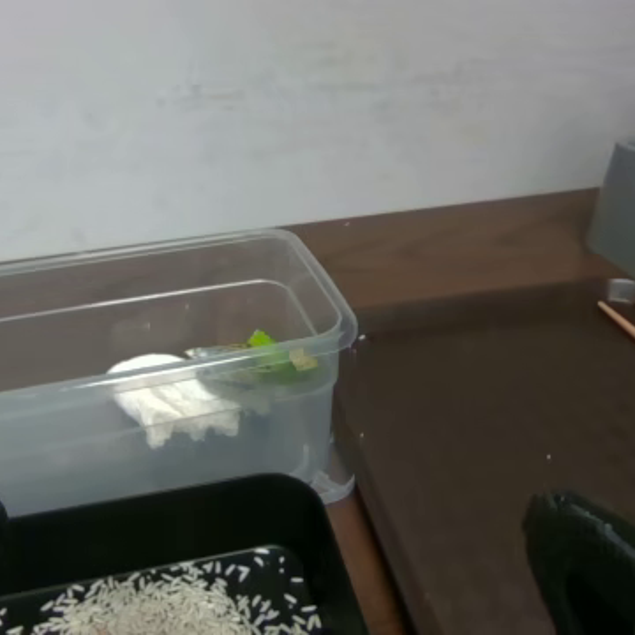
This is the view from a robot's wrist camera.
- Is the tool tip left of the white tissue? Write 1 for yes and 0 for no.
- 0
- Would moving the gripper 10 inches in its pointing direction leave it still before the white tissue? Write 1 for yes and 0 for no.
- 0
